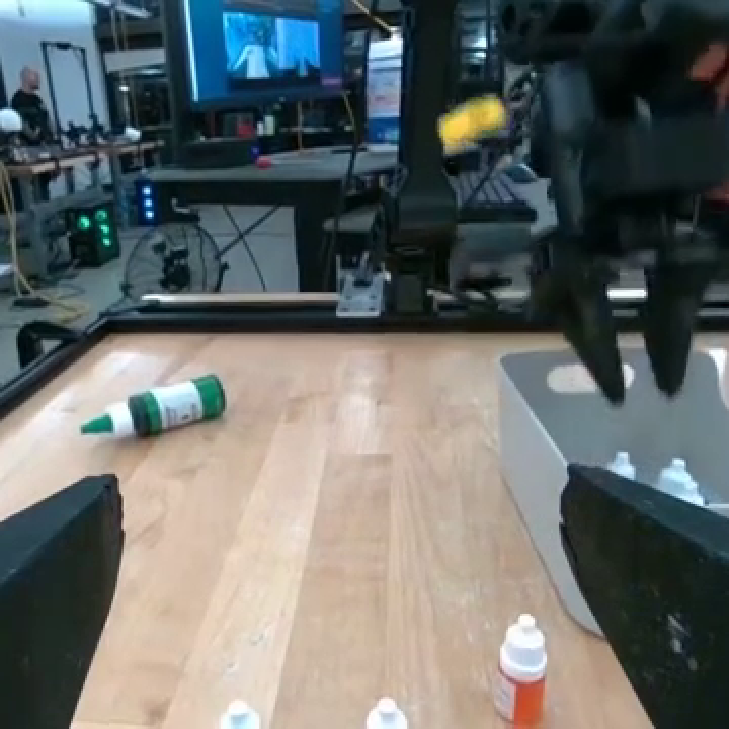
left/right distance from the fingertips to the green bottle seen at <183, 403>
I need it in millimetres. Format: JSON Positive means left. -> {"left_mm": 90}
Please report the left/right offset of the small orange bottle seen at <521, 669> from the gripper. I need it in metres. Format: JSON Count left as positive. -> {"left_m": -0.087}
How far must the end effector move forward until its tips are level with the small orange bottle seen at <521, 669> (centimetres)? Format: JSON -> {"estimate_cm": 10.8}
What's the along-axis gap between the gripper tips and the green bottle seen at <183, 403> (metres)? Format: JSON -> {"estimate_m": 0.407}
